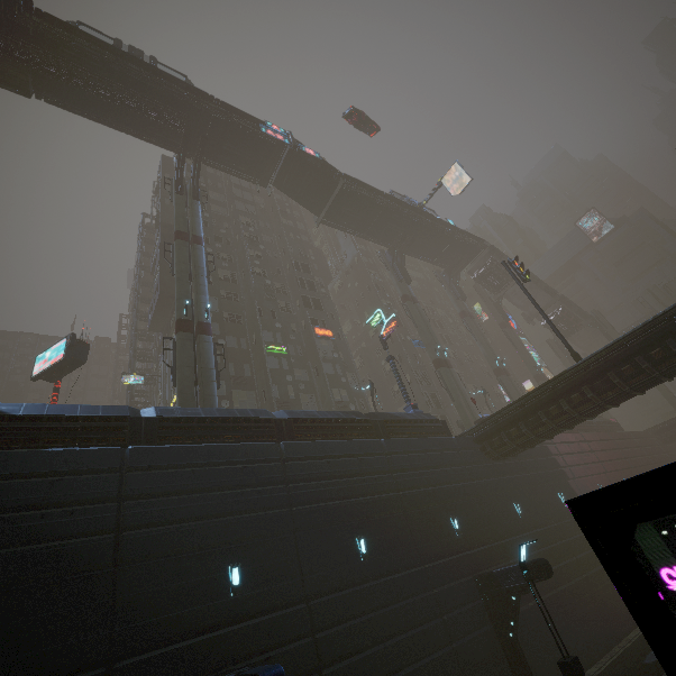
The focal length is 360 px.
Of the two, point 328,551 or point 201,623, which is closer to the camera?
point 201,623

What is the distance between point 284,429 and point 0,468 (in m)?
9.87

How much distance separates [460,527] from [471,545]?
0.90 m

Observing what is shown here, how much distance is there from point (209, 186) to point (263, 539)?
45.4 meters

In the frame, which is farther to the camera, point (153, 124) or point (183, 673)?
point (153, 124)

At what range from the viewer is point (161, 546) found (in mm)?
11193

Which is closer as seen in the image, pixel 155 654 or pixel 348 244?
pixel 155 654

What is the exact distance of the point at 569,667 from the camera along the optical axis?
1079 centimetres

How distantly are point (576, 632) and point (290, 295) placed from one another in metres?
35.5

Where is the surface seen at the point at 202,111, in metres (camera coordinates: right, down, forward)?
(-11.50, -19.18, 30.61)

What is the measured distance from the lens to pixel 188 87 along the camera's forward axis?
29649 millimetres

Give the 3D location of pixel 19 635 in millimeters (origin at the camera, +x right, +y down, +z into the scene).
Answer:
(-7968, 7421, 8716)

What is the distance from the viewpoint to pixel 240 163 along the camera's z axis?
3482 cm

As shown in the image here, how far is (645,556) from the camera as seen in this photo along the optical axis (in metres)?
3.40

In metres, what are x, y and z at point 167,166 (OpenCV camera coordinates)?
(-23.81, -23.92, 50.21)

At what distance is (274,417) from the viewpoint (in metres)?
17.5

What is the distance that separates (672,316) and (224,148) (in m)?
34.9

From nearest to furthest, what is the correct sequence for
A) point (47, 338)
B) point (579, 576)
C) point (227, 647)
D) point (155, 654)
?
point (155, 654)
point (227, 647)
point (579, 576)
point (47, 338)

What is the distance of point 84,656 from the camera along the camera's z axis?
9068 millimetres

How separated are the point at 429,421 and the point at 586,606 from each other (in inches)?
501

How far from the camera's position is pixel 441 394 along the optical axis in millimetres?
45227

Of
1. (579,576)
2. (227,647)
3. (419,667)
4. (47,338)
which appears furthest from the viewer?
(47,338)

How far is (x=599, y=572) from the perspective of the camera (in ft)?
71.8
